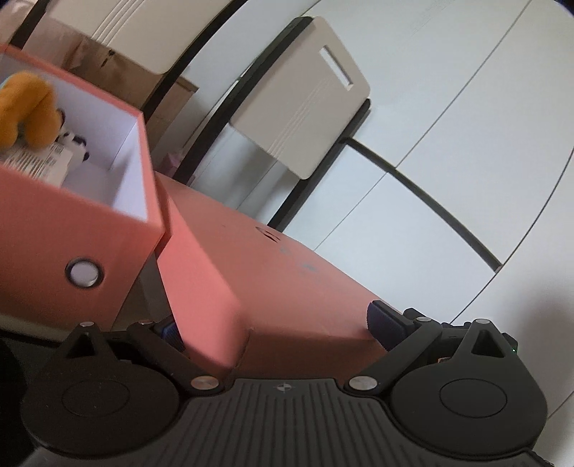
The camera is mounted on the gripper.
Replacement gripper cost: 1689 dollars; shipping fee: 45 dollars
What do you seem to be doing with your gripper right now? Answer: Handling a box
How far from the surface at x=104, y=85 is the surface at x=495, y=301? No need to be exact. Tell me briefly. Answer: I get 1.17 m.
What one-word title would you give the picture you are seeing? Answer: Boxes
How much distance separates the camera from the open pink box at pixel x=68, y=236? No need to be exact. Tell me briefly. Answer: Maybe 0.11 m.
Between the surface at x=440, y=211 and the surface at x=356, y=174, what's closest to the camera? Tell me briefly. Answer: The closer one is the surface at x=440, y=211.
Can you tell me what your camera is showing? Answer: A black gripper is at a pinkish box, with another open box holding an orange item on the left and white panels with dark edges behind.
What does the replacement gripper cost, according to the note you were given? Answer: 1689 dollars
Find the real distance, not the image one, between the open pink box at pixel x=68, y=236 and the surface at x=141, y=99. No need to be exact. Tell me briefly. Answer: Estimated: 0.85 m.
